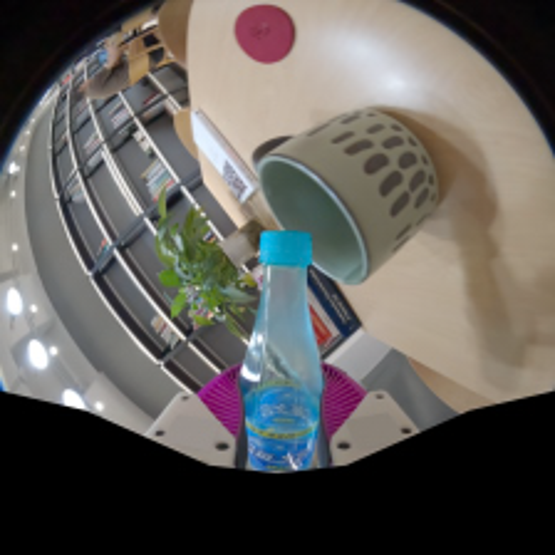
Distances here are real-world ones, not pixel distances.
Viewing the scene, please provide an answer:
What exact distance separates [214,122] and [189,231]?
1.042 feet

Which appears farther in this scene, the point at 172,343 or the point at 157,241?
the point at 172,343

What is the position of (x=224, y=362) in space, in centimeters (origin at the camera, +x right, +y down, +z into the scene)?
(-57.7, 91.7, 213.0)

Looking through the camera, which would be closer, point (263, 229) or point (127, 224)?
point (263, 229)

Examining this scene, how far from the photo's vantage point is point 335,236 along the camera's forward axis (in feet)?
0.56

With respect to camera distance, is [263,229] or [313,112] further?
[263,229]

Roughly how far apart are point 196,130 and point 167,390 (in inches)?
101.90

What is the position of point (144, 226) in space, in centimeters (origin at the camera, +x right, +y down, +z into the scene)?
(-126.5, -47.4, 173.0)

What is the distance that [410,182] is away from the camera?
8.9 centimetres

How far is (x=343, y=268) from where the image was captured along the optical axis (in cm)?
14.7

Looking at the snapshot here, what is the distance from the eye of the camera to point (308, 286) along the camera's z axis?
0.43 meters

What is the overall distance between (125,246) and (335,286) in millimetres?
2065

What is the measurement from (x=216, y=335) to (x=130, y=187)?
1708mm

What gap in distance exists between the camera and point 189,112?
54.1 centimetres

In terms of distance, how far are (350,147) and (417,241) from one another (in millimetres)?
128

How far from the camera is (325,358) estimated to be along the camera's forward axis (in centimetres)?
215.3

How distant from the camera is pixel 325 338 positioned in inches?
18.47

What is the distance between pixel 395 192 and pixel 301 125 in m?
0.15

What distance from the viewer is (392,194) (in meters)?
0.09

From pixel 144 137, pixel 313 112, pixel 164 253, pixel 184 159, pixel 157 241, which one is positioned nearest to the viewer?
pixel 313 112

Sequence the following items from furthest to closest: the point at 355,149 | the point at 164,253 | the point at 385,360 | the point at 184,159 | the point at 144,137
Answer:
the point at 385,360, the point at 184,159, the point at 144,137, the point at 164,253, the point at 355,149

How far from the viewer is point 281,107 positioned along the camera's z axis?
0.591 feet

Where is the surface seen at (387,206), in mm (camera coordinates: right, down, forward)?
(51, -33, 89)
